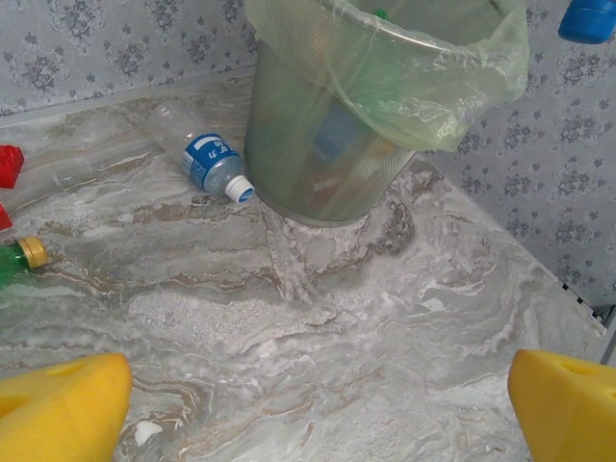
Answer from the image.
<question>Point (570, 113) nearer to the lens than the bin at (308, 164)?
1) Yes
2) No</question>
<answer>2) No</answer>
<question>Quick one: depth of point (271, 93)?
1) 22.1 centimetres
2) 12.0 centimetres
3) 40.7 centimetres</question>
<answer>3) 40.7 centimetres</answer>
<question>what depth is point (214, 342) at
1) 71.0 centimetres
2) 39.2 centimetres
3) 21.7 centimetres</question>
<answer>2) 39.2 centimetres</answer>
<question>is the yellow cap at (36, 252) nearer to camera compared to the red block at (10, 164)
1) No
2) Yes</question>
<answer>2) Yes</answer>
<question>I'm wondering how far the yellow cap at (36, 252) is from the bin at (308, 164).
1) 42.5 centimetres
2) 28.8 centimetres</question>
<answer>2) 28.8 centimetres</answer>
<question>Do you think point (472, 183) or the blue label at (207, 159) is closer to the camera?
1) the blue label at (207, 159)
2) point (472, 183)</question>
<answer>1) the blue label at (207, 159)</answer>
